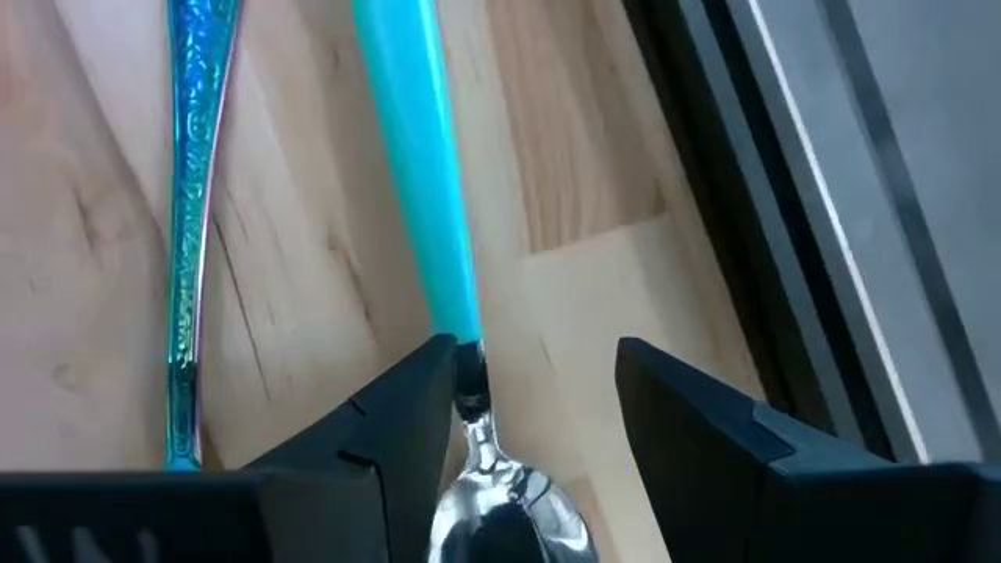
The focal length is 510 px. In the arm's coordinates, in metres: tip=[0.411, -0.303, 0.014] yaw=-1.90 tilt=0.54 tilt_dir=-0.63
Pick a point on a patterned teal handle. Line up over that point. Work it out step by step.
Patterned teal handle: at (186, 235)
Spot straight below the gripper: (538, 367)
Offset right in the picture: about -0.075 m
Offset up in the picture: about 0.026 m
Picture right, in the arm's axes = (cos(yaw), sin(yaw)) = (cos(-1.90), sin(-1.90)) = (-0.323, -0.946)
Picture up, in the arm's axes = (-sin(yaw), cos(yaw)) = (0.946, -0.323)
Move = offset right * picture right + offset up * picture up = -0.075 * (-0.323, -0.946) + 0.026 * (0.946, -0.323) = (0.049, 0.063) m
New position = tip + move = (0.411, -0.303) + (0.049, 0.063) = (0.460, -0.240) m
Length of the move = sqrt(0.049^2 + 0.063^2) = 0.080 m
Already lined up (within 0.02 m)? 0.080 >= 0.02, so no
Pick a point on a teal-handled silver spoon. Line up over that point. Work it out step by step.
Teal-handled silver spoon: at (423, 172)
Spot straight below the gripper: (538, 367)
Offset right in the picture: about -0.027 m
Offset up in the picture: about 0.040 m
Picture right, in the arm's axes = (cos(yaw), sin(yaw)) = (cos(-1.90), sin(-1.90)) = (-0.323, -0.946)
Picture up, in the arm's axes = (-sin(yaw), cos(yaw)) = (0.946, -0.323)
Move = offset right * picture right + offset up * picture up = -0.027 * (-0.323, -0.946) + 0.040 * (0.946, -0.323) = (0.047, 0.013) m
New position = tip + move = (0.411, -0.303) + (0.047, 0.013) = (0.458, -0.290) m
Length of the move = sqrt(0.047^2 + 0.013^2) = 0.049 m
Already lined up (within 0.02 m)? 0.049 >= 0.02, so no
